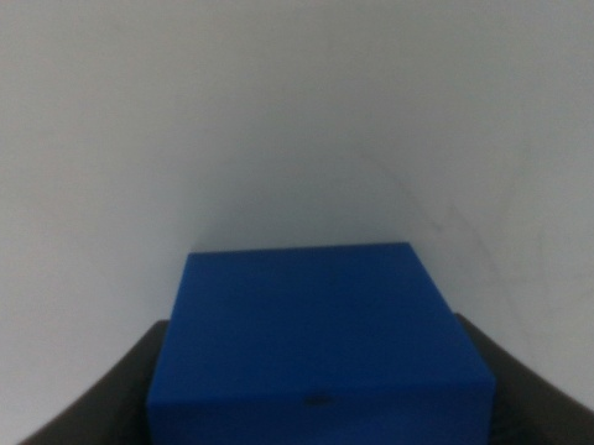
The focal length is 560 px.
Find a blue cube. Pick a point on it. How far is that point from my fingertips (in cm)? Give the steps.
Where the fingertips would meet: pixel (314, 368), depth ≈ 11.9 cm
Blue cube: pixel (318, 354), depth ≈ 9.7 cm
Ahead = object depth − fingertip depth = 9.7 − 11.9 = -2.2 cm
Right of the fingertips ≈ 0.0 cm
Down from the fingertips ≈ -0.8 cm
Total distance = √(ahead² + right² + down²) = √((-2.2)² + 0.0² + (-0.8)²) = 2.3 cm
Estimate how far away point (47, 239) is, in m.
0.121
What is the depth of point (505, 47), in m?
0.118
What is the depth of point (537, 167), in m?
0.127
